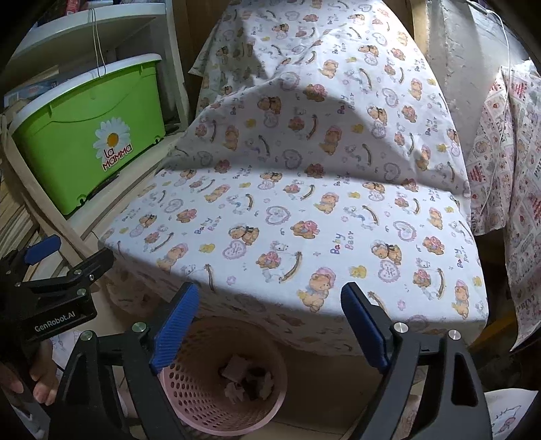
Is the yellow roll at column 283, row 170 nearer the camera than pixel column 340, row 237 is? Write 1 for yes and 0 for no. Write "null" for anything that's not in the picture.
null
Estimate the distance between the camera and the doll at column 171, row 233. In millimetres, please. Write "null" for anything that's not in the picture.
null
